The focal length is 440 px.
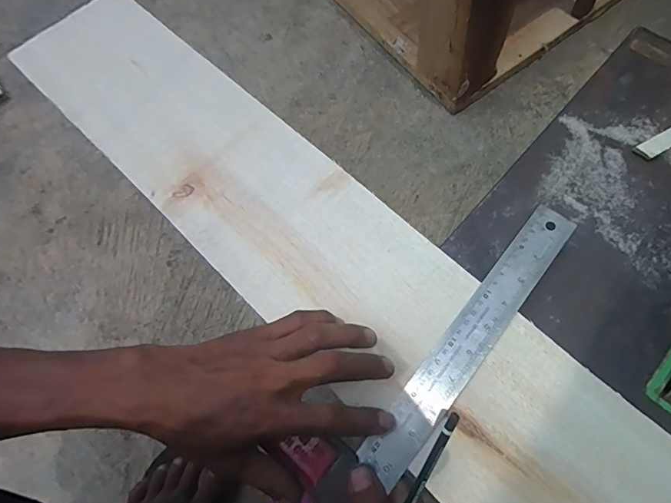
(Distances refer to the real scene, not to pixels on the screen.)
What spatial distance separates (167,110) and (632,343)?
502 mm

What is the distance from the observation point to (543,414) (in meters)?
0.321

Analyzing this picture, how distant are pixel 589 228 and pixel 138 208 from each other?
64.7 cm

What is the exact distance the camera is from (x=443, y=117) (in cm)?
72.8

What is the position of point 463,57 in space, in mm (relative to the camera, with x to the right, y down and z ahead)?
(188, -282, 606)

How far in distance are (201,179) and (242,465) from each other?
0.264 metres

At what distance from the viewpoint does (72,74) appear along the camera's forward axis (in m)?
0.514

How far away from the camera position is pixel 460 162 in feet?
2.274

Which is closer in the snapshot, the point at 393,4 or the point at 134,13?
the point at 134,13

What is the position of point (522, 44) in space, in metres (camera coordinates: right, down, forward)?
(0.329, -0.364, 0.720)

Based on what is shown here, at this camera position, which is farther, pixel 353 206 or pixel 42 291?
pixel 42 291

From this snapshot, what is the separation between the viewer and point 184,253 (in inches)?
27.78

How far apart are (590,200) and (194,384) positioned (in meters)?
0.372

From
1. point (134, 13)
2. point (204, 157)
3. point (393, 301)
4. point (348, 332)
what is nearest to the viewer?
point (348, 332)

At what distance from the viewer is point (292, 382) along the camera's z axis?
12.06 inches

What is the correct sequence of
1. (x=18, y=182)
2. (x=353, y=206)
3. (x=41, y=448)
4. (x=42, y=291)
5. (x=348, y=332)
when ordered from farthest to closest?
(x=18, y=182), (x=42, y=291), (x=41, y=448), (x=353, y=206), (x=348, y=332)

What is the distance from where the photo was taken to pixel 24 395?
322 millimetres

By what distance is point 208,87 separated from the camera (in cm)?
48.3

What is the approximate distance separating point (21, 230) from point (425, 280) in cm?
68.6

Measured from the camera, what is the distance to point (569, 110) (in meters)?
0.423

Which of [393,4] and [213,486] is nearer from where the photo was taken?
[213,486]

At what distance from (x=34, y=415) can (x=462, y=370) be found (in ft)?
0.982

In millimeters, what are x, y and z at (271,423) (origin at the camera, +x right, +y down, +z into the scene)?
(-40, 113, 301)
